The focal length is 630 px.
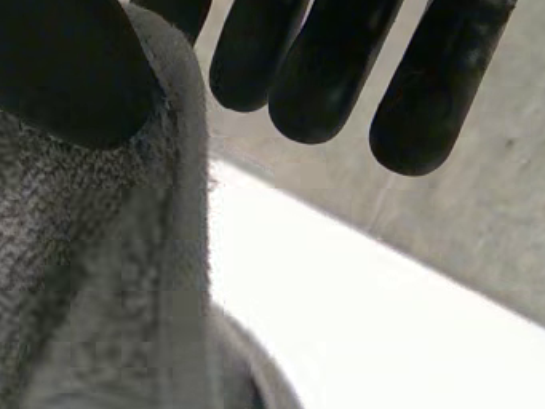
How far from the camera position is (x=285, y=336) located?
460mm

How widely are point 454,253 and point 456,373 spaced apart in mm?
202

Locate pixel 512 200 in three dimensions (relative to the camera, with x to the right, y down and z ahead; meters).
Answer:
(0.234, -0.005, 0.641)

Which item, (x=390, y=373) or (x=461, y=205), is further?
(x=461, y=205)

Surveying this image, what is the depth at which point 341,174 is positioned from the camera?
72.5 cm

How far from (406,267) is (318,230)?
0.095 meters

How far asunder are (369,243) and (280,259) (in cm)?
14.4

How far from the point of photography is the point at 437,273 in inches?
26.19

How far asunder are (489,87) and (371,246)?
201 mm

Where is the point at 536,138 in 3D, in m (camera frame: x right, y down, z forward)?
(0.252, -0.065, 0.622)

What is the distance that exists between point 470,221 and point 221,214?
254mm

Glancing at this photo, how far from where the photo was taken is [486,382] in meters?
0.499

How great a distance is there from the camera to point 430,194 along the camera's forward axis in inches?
26.70

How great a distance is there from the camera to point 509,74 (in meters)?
0.626

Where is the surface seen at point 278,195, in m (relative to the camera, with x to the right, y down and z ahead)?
(0.006, -0.011, 0.741)

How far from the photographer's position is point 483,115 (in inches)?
25.32

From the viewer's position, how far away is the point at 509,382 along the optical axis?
0.512 m

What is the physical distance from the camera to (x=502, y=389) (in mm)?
497

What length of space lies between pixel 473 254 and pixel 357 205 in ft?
0.435
